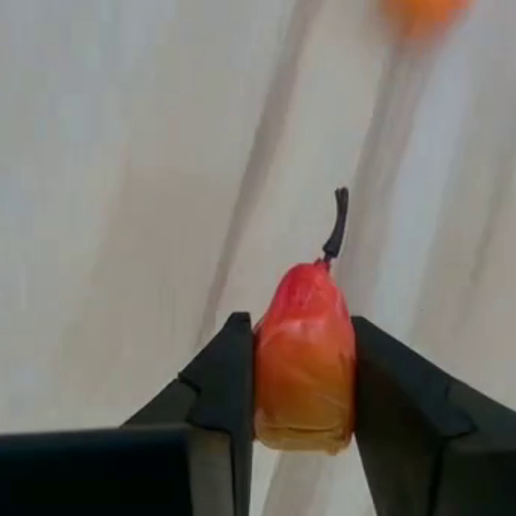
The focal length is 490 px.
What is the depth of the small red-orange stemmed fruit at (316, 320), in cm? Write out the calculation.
True size ≈ 1.7 cm
Edges: (261, 320), (350, 320)
Apparent size = 350 − 261 = 89 px
Depth = focal length × true size / apparent size = 490 × 1.7 / 89 = 9.4 cm
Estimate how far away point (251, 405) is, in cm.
8.2
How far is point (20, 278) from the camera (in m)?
0.183
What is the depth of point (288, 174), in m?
0.205
